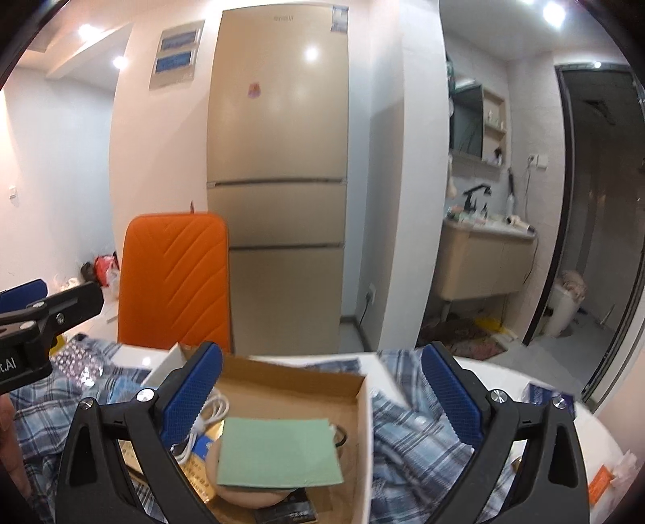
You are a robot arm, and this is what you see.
Between the spot at 474,392 and the spot at 237,451, the object deeper in the scene is the spot at 237,451.
Between the spot at 338,403 and the spot at 364,251, the object deeper in the scene is the spot at 364,251.
Seen from the camera, the spot at 427,246 lies at a depth of 1.070 meters.
Measured from the camera, the spot at 427,218 is 1.019 meters away.
The z-distance from the camera to the spot at 443,87 is 0.793 meters.
The direct distance between the spot at 443,87 and the spot at 237,451 works out to 1.329 meters.
Going straight from the spot at 427,246 to the spot at 474,392 covers 1.104 meters.
